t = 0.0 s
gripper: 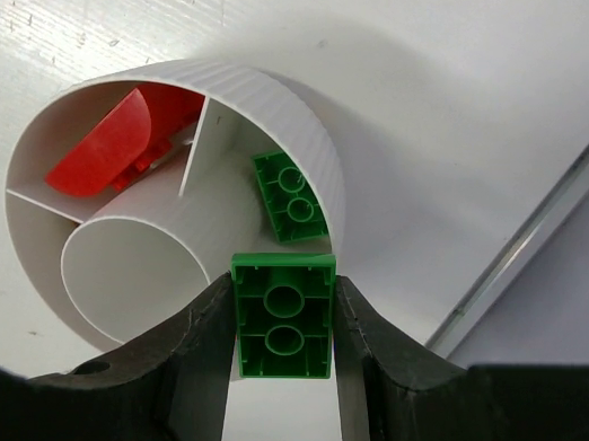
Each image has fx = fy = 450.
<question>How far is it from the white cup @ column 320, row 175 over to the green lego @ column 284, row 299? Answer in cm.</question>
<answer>5cm</answer>
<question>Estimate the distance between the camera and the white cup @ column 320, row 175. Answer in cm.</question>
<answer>Roughly 17cm.</answer>
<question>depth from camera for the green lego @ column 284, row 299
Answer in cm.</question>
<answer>It's about 14cm away.</answer>
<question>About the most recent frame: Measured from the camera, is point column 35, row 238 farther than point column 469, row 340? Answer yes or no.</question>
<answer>No.</answer>
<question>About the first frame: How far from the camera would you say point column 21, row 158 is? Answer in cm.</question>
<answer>About 18cm.</answer>
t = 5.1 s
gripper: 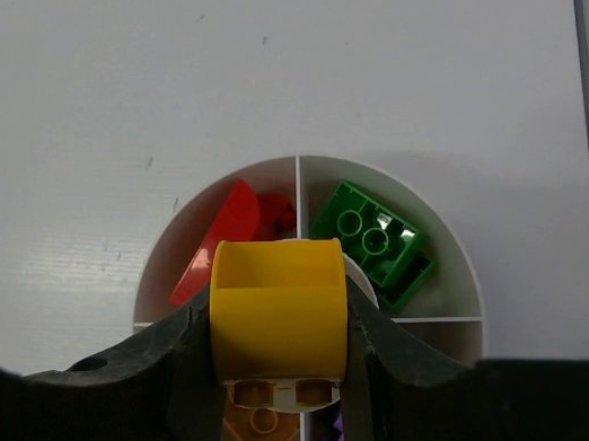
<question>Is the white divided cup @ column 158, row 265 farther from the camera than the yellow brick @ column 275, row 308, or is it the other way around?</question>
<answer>My answer is the white divided cup.</answer>
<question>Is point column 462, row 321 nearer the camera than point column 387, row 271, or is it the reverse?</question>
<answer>Point column 462, row 321 is the nearer one.</answer>
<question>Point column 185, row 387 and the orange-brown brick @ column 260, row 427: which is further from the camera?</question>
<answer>The orange-brown brick @ column 260, row 427 sits farther back.</answer>
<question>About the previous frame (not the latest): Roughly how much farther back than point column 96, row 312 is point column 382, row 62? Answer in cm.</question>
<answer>Looks like 5cm.</answer>
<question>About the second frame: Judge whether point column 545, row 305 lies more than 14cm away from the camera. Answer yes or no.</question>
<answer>Yes.</answer>
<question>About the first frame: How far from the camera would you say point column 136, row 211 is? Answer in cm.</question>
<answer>16cm or so.</answer>
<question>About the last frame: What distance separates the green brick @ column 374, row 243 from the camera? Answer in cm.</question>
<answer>Somewhere near 21cm.</answer>
